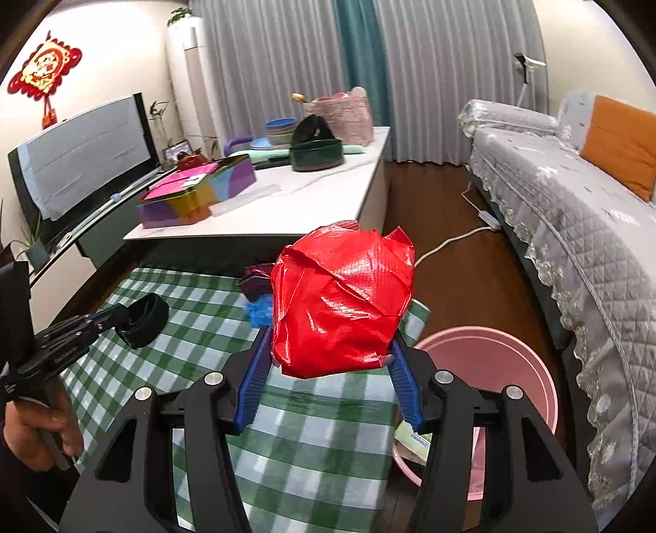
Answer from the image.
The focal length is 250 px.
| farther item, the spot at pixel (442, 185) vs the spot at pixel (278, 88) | The spot at pixel (278, 88) |
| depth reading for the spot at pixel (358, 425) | 0.222 metres |
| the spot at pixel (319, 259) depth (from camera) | 0.113 metres |
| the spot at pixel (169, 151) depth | 1.490 metres |
